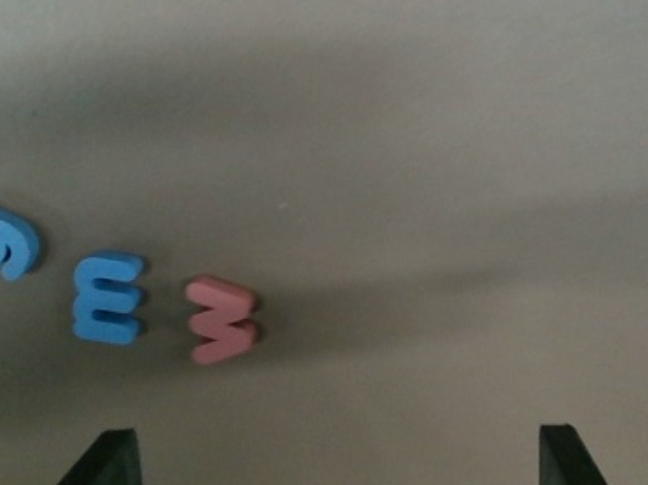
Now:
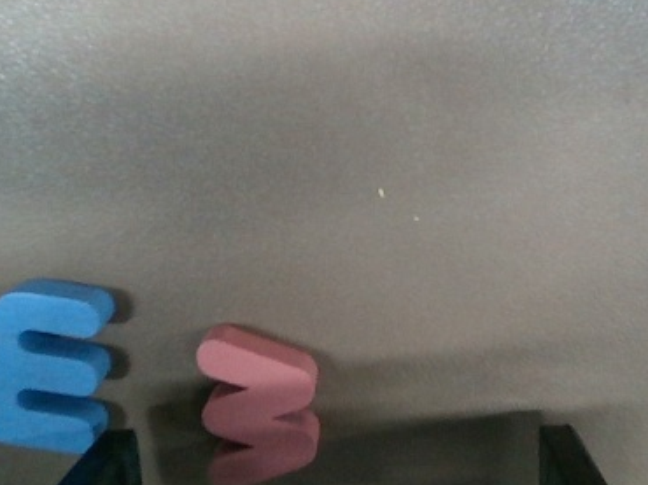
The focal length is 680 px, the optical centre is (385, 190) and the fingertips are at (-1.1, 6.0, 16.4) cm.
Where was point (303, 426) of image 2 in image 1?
[244, 328]
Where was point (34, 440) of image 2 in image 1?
[100, 337]
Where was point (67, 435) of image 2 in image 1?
[118, 333]
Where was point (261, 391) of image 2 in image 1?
[220, 310]
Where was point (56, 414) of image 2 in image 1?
[112, 323]
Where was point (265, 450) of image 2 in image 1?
[224, 342]
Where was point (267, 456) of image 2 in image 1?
[225, 344]
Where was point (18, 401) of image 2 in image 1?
[91, 316]
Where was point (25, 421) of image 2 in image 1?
[95, 326]
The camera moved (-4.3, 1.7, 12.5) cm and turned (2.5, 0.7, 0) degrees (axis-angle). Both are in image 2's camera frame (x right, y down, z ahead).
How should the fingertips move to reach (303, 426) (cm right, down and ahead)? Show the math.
Same point in image 1: (244, 328)
Lens distortion: small
With the camera's turn undone = (244, 328) rotated by (-2.5, -0.7, 0) degrees = (234, 360)
Parallax in x = 234 − 303 = -69 px
Pixels from centre = 234 − 385 = -151 px
Depth = (focal length × move right − pixels from centre × move ahead) ÷ parallax = (680 × (-4.3) − (-151) × 12.5) ÷ (-69) = (-2924 − (-1887.5)) ÷ (-69) = -1036.5 ÷ (-69) = 15.0 cm
Right of the camera = (x − centre x) × depth ÷ focal length = (303 − 385) × 15.0 ÷ 680 = -1.8 cm
Down from the camera = (y − centre y) × depth ÷ focal length = (426 − 190) × 15.0 ÷ 680 = 5.2 cm
Offset = (right, down, depth) − fingertips = (-1.8, 5.2, 15.0) − (-1.1, 6.0, 16.4) = (-0.7, -0.8, -1.4) cm
If I closed now, would that point be between the fingertips? yes
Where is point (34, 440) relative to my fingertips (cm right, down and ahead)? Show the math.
Same point in image 1: (100, 337)
Lens distortion: small
With the camera's turn undone = (100, 337) rotated by (-2.5, -0.7, 0) degrees = (87, 369)
Parallax in y = 369 − 440 = -71 px
Pixels from centre = 369 − 190 = 179 px
Depth = (focal length × move down − pixels from centre × move ahead) ÷ parallax = (680 × 1.7 − 179 × 12.5) ÷ (-71) = (1156 − 2237.5) ÷ (-71) = -1081.5 ÷ (-71) = 15.2 cm
Right of the camera = (x − centre x) × depth ÷ focal length = (34 − 385) × 15.2 ÷ 680 = -7.8 cm
Down from the camera = (y − centre y) × depth ÷ focal length = (440 − 190) × 15.2 ÷ 680 = 5.6 cm
Offset = (right, down, depth) − fingertips = (-7.8, 5.6, 15.2) − (-1.1, 6.0, 16.4) = (-6.7, -0.4, -1.2) cm
If I closed now, would that point be between the fingertips? no
